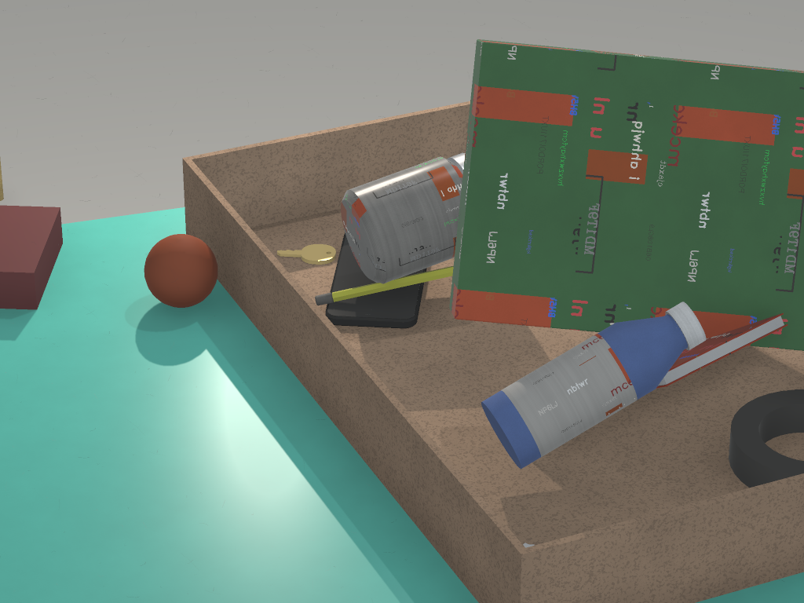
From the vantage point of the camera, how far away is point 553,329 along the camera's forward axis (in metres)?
2.005

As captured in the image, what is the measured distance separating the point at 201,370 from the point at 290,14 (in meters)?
2.373

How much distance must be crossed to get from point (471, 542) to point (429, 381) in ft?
0.860

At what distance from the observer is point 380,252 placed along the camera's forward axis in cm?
198.7

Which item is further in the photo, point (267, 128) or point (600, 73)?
point (267, 128)

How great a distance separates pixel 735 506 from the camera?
1.681m

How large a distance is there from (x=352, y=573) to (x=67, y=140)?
222.7 cm

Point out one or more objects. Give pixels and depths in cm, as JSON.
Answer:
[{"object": "ball", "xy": [180, 270], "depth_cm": 200.5}, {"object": "pencil", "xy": [384, 286], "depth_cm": 201.8}]

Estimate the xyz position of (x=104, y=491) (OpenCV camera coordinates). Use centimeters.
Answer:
(-20.5, 13.1, 181.9)

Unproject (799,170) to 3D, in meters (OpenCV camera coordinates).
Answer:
(0.277, -0.091, 1.836)

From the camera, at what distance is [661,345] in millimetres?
1734

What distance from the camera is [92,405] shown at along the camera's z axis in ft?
6.288

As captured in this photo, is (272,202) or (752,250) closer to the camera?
(752,250)

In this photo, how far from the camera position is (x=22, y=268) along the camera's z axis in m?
2.029

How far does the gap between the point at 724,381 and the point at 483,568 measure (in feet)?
1.091

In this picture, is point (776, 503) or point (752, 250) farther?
point (752, 250)

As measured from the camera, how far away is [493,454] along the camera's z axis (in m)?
1.853

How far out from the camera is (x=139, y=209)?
3685 mm
